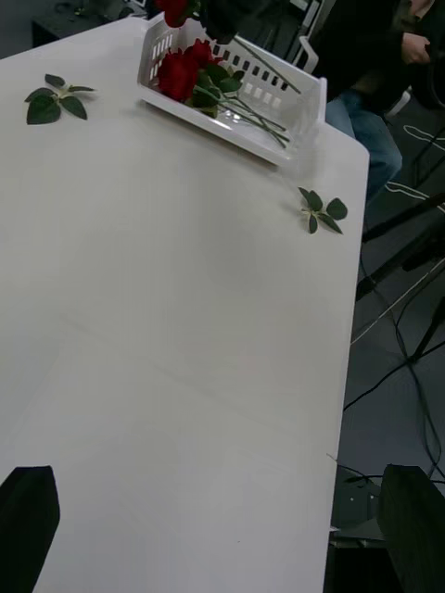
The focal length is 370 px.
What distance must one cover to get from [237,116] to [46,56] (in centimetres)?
39.1

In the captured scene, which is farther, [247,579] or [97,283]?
[97,283]

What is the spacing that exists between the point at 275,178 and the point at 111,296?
44.7cm

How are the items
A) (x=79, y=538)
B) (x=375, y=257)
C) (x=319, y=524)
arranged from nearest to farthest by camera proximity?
(x=79, y=538) → (x=319, y=524) → (x=375, y=257)

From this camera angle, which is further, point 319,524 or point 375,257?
point 375,257

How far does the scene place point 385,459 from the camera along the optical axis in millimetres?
1368

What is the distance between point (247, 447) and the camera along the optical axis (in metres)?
0.386

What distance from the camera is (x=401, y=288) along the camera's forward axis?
6.672 ft

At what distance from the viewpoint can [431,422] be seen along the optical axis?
1555 mm

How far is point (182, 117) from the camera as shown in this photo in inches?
27.24

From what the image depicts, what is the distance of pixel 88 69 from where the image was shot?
0.715 m

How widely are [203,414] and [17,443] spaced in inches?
6.94

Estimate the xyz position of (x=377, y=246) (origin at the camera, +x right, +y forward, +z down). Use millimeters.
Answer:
(961, 2216, -306)

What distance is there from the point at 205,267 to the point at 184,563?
342 millimetres

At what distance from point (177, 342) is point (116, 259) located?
136 millimetres

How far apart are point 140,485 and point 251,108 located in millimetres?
805

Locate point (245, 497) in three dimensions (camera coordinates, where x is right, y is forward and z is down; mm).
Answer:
(24, 356, 198)

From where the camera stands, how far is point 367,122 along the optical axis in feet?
4.440

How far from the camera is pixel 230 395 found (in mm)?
415

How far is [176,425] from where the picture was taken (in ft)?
1.224

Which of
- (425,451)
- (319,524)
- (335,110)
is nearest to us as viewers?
(319,524)

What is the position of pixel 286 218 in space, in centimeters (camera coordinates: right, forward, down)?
(12.0, 66.0, -14.3)

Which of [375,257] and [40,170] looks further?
[375,257]
